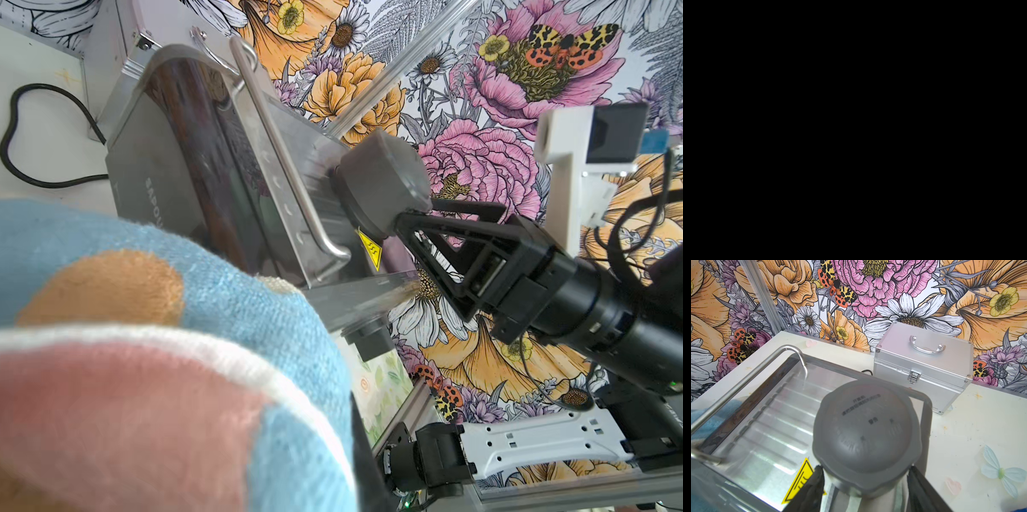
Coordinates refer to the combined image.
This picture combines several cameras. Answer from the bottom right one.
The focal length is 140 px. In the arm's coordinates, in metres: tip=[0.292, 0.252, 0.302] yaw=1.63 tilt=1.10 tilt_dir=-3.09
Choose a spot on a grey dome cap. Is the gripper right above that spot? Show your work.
Grey dome cap: at (864, 434)
Spot straight below the gripper: (865, 494)
Gap right in the image ~ -0.002 m
Gap up in the image ~ 0.016 m
Image right, in the arm's axes = (cos(yaw), sin(yaw)) = (cos(1.63), sin(1.63)) = (-0.059, 0.998)
Image up, in the arm's axes = (-sin(yaw), cos(yaw)) = (-0.998, -0.059)
Move = gap right * image right + gap up * image up = -0.002 * (-0.059, 0.998) + 0.016 * (-0.998, -0.059) = (-0.016, -0.003) m
New position = tip + move = (0.292, 0.252) + (-0.016, -0.003) = (0.276, 0.249) m
Length of the move = sqrt((-0.016)**2 + (-0.003)**2) = 0.016 m
Lined up (within 0.02 m)? 0.016 < 0.02, so yes
